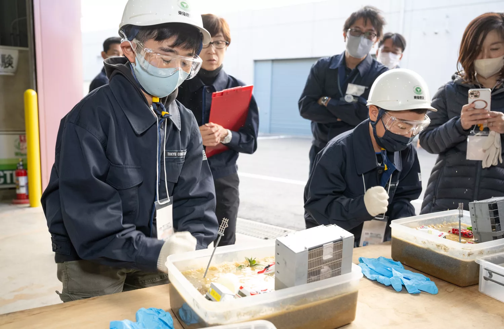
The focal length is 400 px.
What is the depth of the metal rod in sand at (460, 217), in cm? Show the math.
Edge pixels: (461, 202), (459, 242)
True size ≈ 14.7 cm
Size in the image = √((461 - 459)² + (242 - 202)²) = 40 px
Distance = focal length × true size / size in the image = 400 × 14.7 / 40 = 147.0 cm
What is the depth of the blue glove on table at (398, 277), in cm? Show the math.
Edge pixels: (358, 259), (437, 293)
True size ≈ 28.8 cm
Size in the image = √((437 - 358)² + (293 - 259)²) = 86 px
Distance = focal length × true size / size in the image = 400 × 28.8 / 86 = 134.0 cm
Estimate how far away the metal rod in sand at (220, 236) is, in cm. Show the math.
Edge pixels: (228, 218), (203, 276)
True size ≈ 17.8 cm
Size in the image = √((228 - 203)² + (276 - 218)²) = 63 px
Distance = focal length × true size / size in the image = 400 × 17.8 / 63 = 113.0 cm
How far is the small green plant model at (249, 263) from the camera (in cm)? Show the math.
Edge pixels: (236, 266), (259, 262)
True size ≈ 7.0 cm
Size in the image = √((259 - 236)² + (266 - 262)²) = 23 px
Distance = focal length × true size / size in the image = 400 × 7.0 / 23 = 121.7 cm
